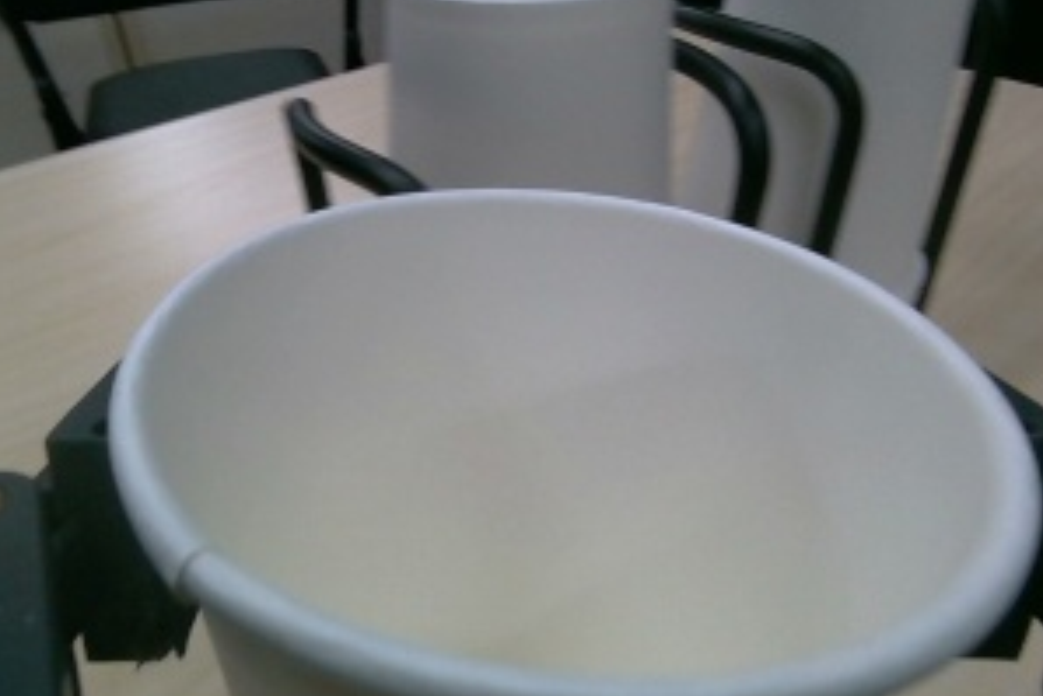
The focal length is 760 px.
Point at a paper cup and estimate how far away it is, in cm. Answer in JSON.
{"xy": [582, 445], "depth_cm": 10.1}
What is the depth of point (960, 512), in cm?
6.4
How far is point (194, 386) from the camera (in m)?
0.078
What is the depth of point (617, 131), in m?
0.139
